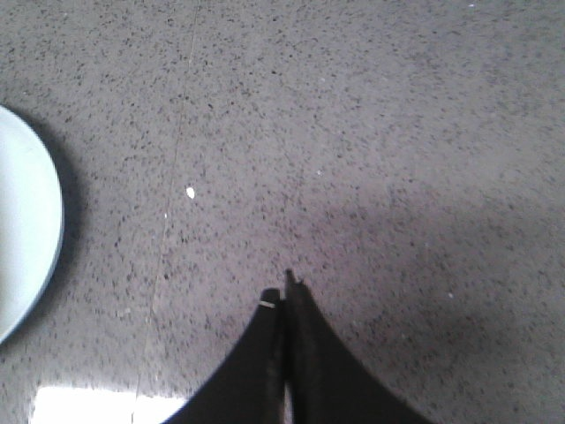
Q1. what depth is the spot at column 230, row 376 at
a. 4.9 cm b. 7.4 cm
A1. b

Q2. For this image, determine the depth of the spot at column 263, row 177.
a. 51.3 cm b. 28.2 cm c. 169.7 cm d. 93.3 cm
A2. b

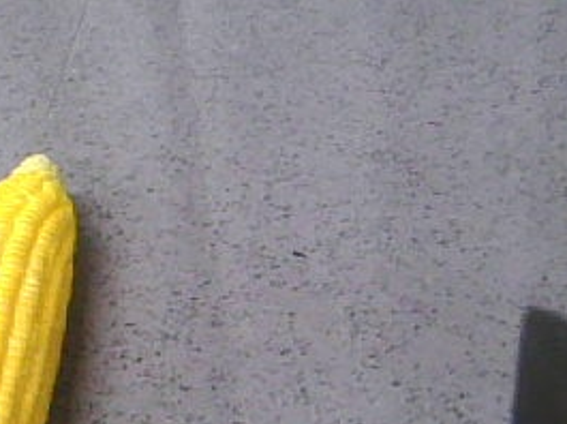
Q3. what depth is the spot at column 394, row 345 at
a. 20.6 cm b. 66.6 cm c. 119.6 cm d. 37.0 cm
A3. d

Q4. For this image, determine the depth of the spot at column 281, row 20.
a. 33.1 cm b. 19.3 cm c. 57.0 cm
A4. c

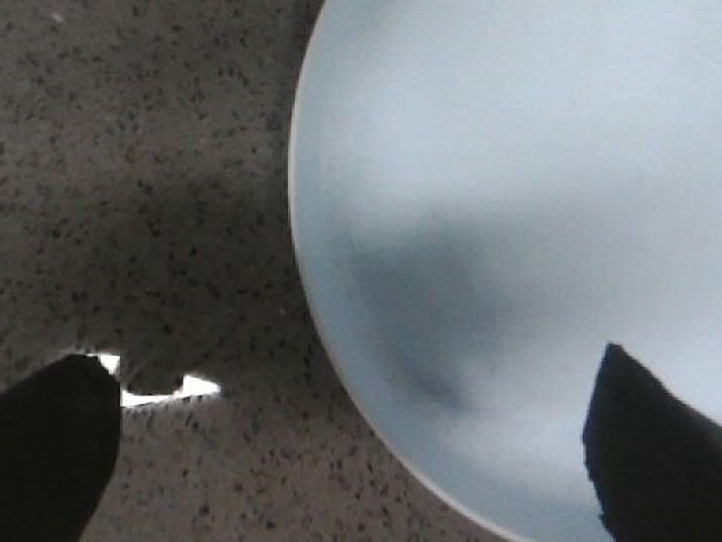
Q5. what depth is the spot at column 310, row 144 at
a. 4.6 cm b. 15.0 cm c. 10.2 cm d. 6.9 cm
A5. b

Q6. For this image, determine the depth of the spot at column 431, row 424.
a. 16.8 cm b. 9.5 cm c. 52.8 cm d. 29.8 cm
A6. a

